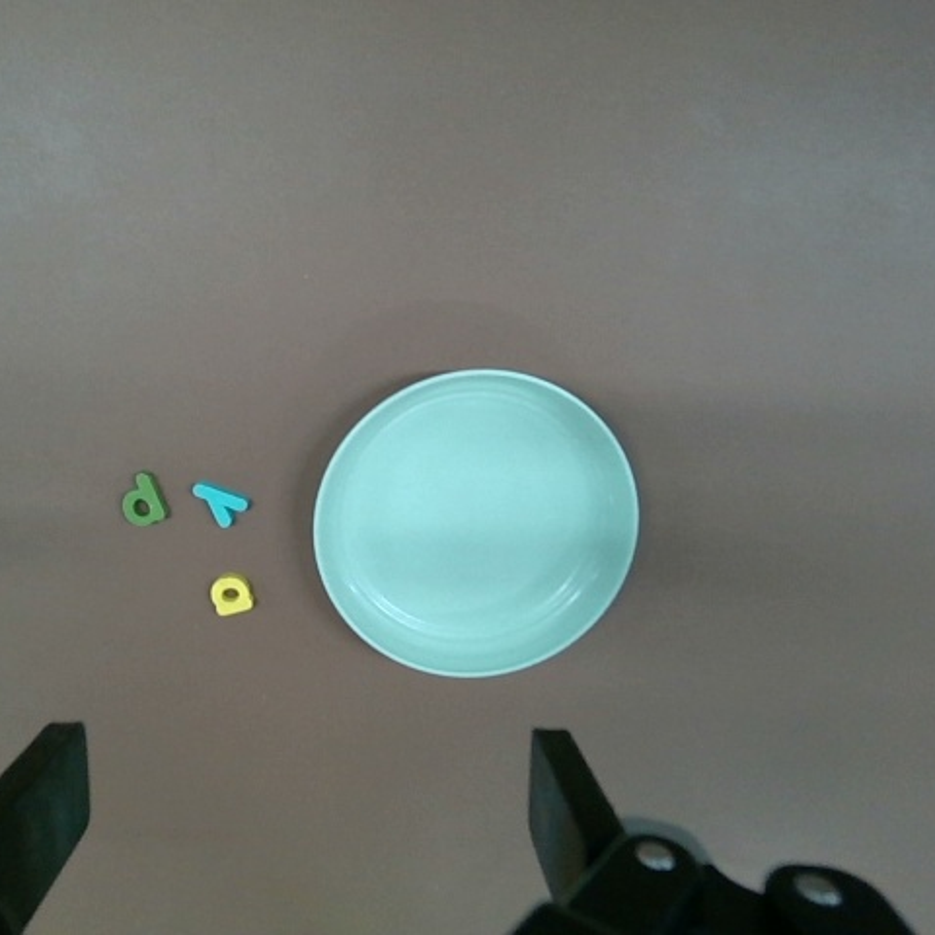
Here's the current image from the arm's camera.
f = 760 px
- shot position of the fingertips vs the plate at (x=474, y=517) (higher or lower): lower
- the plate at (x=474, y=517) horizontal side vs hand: right
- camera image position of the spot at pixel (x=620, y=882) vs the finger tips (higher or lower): lower
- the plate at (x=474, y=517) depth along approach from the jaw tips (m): 0.316
